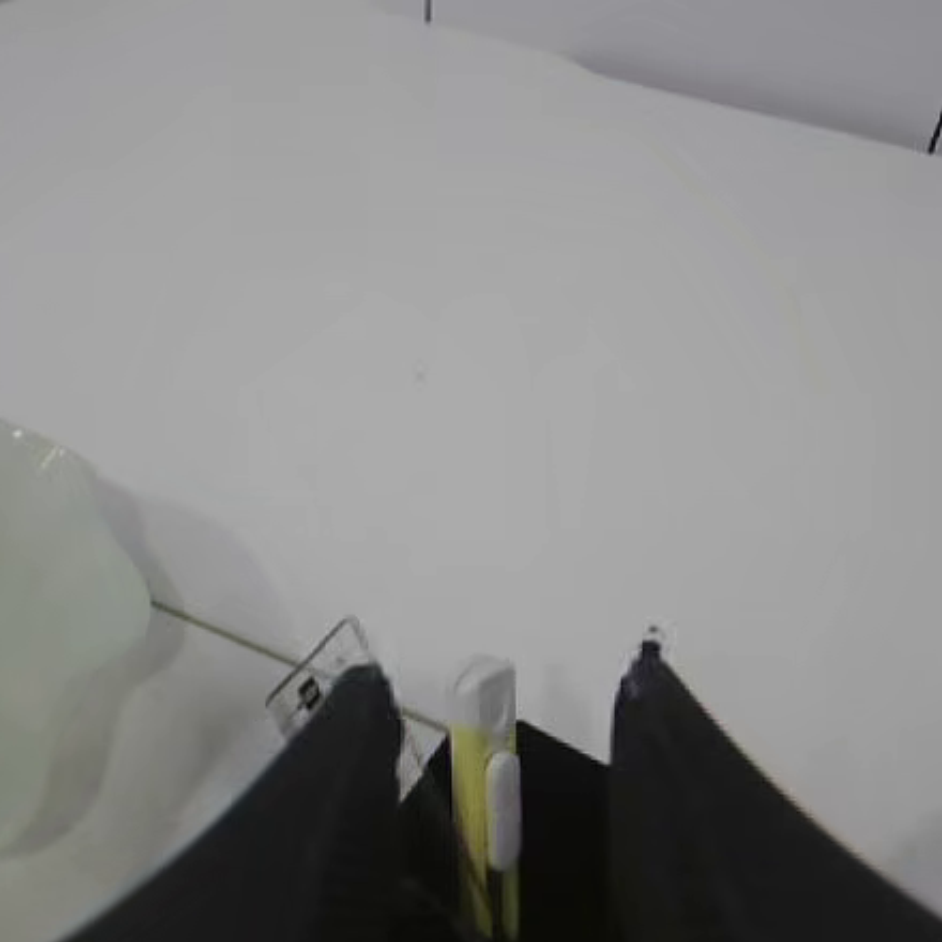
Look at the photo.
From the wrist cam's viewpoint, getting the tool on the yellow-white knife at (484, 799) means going down.
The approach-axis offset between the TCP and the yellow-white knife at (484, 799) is 7 centimetres.
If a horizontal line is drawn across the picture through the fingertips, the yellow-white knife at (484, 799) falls below it.
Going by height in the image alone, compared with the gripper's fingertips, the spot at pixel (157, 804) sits lower.
